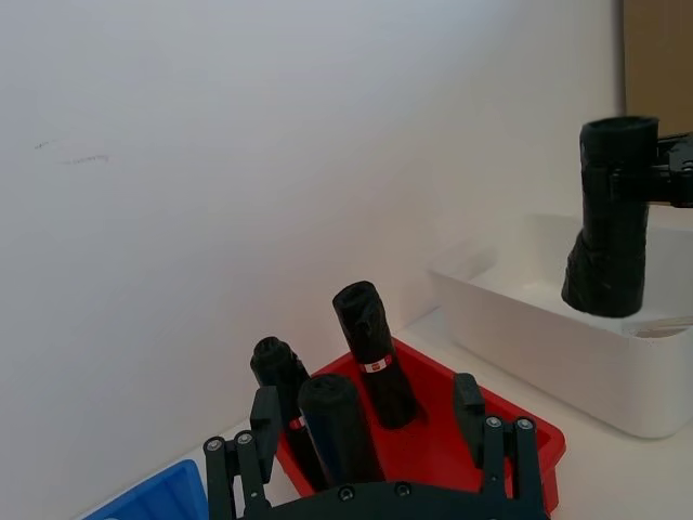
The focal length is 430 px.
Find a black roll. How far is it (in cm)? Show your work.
Position in the image: (360, 309)
Edge pixels: (358, 362), (394, 348)
Apparent size = √((394 - 358)² + (362 - 348)²) = 39 px
True size ≈ 3.9 cm
Distance from the camera = focal length × true size / apparent size = 430 × 3.9 / 39 = 43.0 cm
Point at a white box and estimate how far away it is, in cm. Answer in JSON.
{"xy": [499, 281], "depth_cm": 61.3}
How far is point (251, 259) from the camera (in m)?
0.508
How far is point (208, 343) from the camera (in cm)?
50.0
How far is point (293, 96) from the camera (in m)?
0.499
